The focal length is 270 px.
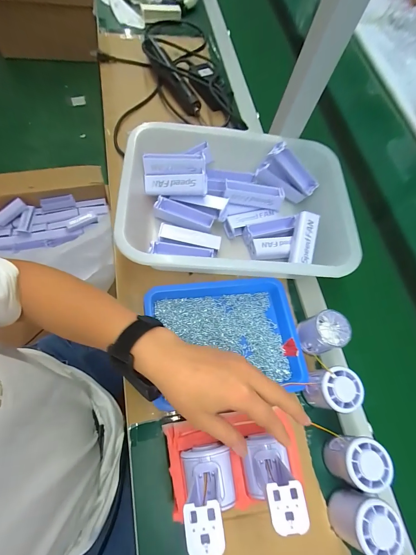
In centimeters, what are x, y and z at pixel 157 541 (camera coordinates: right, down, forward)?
(-5.8, 31.0, 28.2)

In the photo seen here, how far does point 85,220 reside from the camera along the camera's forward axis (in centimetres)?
89.5

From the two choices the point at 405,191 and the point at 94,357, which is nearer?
the point at 94,357

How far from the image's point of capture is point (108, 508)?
0.42m

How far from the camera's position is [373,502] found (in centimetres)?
28.6

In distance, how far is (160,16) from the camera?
2.486 ft

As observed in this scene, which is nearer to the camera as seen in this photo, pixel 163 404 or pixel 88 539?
pixel 163 404

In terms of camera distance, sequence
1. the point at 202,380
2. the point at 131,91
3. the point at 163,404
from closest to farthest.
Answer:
the point at 202,380 → the point at 163,404 → the point at 131,91

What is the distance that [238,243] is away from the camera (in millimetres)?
488

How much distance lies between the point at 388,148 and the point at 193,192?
74.0cm

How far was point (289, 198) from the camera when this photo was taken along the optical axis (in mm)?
521

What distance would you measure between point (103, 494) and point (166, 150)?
0.60 metres

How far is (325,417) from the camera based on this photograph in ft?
1.22

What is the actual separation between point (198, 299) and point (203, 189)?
0.18 m

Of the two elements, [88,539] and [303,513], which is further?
[88,539]

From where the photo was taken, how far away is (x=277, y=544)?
0.952 ft

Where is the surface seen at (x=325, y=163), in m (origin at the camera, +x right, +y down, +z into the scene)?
(0.195, -0.184, 0.477)

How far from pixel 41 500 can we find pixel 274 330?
353mm

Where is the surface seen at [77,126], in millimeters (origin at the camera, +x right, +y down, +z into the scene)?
(-773, -867, 1661)

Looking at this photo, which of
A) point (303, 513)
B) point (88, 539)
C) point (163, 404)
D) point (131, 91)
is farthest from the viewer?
point (131, 91)

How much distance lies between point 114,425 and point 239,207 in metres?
0.46

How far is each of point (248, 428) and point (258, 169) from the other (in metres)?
0.43

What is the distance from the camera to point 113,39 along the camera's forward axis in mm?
715
